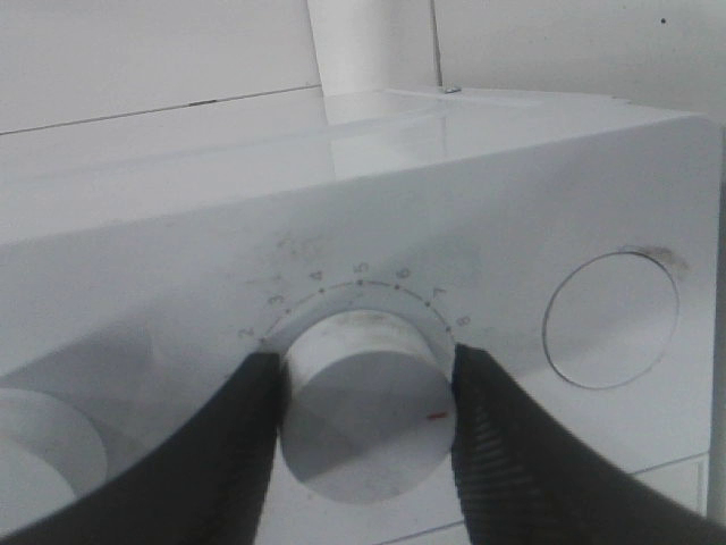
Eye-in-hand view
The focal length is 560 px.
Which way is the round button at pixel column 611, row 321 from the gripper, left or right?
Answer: Easy: right.
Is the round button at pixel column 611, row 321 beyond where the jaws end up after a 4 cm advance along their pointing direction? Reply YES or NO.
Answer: NO
